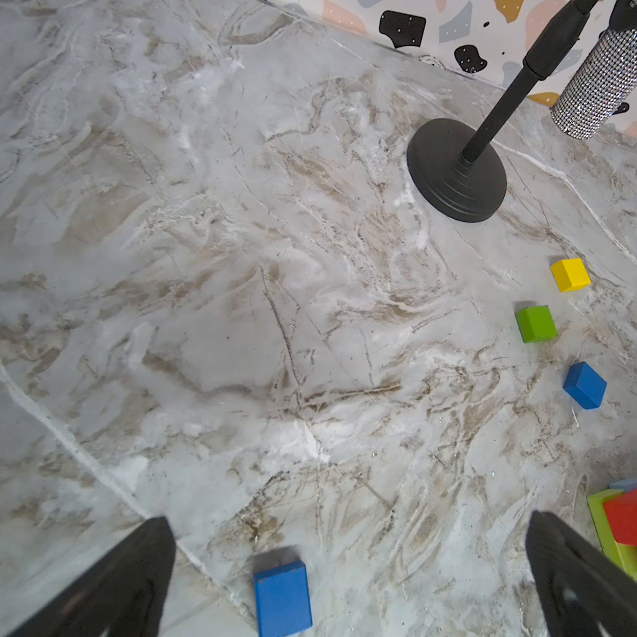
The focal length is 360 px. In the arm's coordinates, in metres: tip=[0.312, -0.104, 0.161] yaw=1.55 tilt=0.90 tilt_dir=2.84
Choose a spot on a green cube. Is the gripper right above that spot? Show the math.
Green cube: pixel (534, 319)
Going straight down, the gripper lands at: (269, 515)
Error right in the picture ≈ 0.231 m
Error up in the picture ≈ 0.151 m
Picture right, in the arm's axes = (cos(yaw), sin(yaw)) = (cos(1.55), sin(1.55)) = (0.021, 1.000)
Picture up, in the arm's axes = (-sin(yaw), cos(yaw)) = (-1.000, 0.021)
Move = error right × picture right + error up × picture up = 0.231 × (0.021, 1.000) + 0.151 × (-1.000, 0.021) = (-0.146, 0.234) m
New position = tip + move = (0.312, -0.104) + (-0.146, 0.234) = (0.166, 0.130) m
Distance to move = √((-0.146)² + 0.234²) = 0.276 m
Lined up (within 0.02 m)? 0.276 ≥ 0.02, so no
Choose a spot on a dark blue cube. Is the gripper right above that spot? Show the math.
Dark blue cube: pixel (280, 585)
Going straight down, the gripper lands at: (269, 515)
Error right in the picture ≈ 0.007 m
Error up in the picture ≈ -0.034 m
Picture right, in the arm's axes = (cos(yaw), sin(yaw)) = (cos(1.55), sin(1.55)) = (0.021, 1.000)
Picture up, in the arm's axes = (-sin(yaw), cos(yaw)) = (-1.000, 0.021)
Move = error right × picture right + error up × picture up = 0.007 × (0.021, 1.000) + (-0.034) × (-1.000, 0.021) = (0.034, 0.006) m
New position = tip + move = (0.312, -0.104) + (0.034, 0.006) = (0.346, -0.098) m
Distance to move = √(0.034² + 0.006²) = 0.035 m
Lined up (within 0.02 m)? 0.035 ≥ 0.02, so no
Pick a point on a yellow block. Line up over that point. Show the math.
Yellow block: pixel (569, 270)
Going straight down, the gripper lands at: (269, 515)
Error right in the picture ≈ 0.292 m
Error up in the picture ≈ 0.211 m
Picture right, in the arm's axes = (cos(yaw), sin(yaw)) = (cos(1.55), sin(1.55)) = (0.021, 1.000)
Picture up, in the arm's axes = (-sin(yaw), cos(yaw)) = (-1.000, 0.021)
Move = error right × picture right + error up × picture up = 0.292 × (0.021, 1.000) + 0.211 × (-1.000, 0.021) = (-0.205, 0.296) m
New position = tip + move = (0.312, -0.104) + (-0.205, 0.296) = (0.107, 0.192) m
Distance to move = √((-0.205)² + 0.296²) = 0.360 m
Lined up before the move (within 0.02 m)? 0.360 ≥ 0.02, so no
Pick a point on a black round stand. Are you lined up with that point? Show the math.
Black round stand: pixel (463, 187)
Going straight down, the gripper lands at: (269, 515)
Error right in the picture ≈ 0.167 m
Error up in the picture ≈ 0.277 m
Picture right, in the arm's axes = (cos(yaw), sin(yaw)) = (cos(1.55), sin(1.55)) = (0.021, 1.000)
Picture up, in the arm's axes = (-sin(yaw), cos(yaw)) = (-1.000, 0.021)
Move = error right × picture right + error up × picture up = 0.167 × (0.021, 1.000) + 0.277 × (-1.000, 0.021) = (-0.273, 0.173) m
New position = tip + move = (0.312, -0.104) + (-0.273, 0.173) = (0.039, 0.069) m
Distance to move = √((-0.273)² + 0.173²) = 0.323 m
Lined up (within 0.02 m)? 0.323 ≥ 0.02, so no
